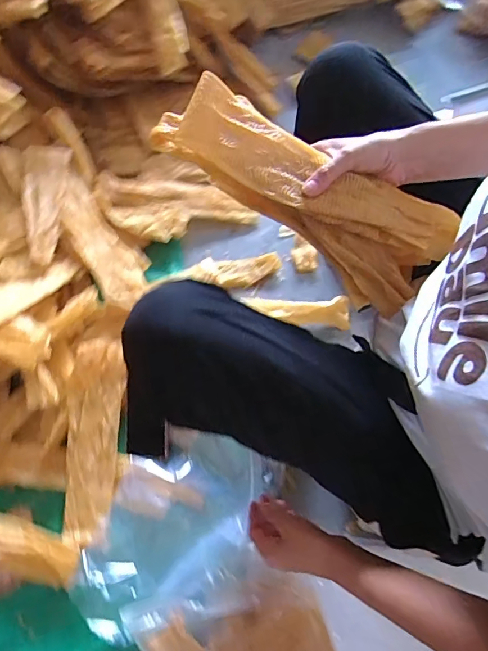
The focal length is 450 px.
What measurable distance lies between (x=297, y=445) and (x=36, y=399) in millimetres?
480

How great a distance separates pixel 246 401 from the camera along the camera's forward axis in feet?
1.43

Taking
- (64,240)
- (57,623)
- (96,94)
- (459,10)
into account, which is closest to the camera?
(57,623)

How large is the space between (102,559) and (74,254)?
0.51 m

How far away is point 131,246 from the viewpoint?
866mm

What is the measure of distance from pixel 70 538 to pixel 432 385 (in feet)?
2.06

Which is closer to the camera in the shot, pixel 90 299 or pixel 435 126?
pixel 435 126

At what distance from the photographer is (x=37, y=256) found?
2.616ft

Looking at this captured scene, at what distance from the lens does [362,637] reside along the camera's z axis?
674mm

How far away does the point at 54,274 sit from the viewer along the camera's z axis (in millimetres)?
792

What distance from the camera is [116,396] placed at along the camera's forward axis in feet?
2.50

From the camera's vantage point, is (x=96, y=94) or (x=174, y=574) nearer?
(x=174, y=574)

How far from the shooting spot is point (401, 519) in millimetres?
465

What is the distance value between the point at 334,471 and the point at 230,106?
387 mm

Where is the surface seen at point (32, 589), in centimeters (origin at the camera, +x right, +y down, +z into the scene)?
(-33.0, 41.2, 69.8)

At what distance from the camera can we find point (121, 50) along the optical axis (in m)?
0.94

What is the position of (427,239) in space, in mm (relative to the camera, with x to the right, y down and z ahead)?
(185, -87, 452)

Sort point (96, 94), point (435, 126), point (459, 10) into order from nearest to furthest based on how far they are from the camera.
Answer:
point (435, 126) < point (96, 94) < point (459, 10)

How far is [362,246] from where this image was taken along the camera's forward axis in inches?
18.29

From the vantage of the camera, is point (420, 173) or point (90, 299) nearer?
point (420, 173)

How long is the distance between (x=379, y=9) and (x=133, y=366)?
121.3 cm

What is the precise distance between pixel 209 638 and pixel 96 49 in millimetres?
1045

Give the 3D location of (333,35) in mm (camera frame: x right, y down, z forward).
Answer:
(234, -758, 1169)
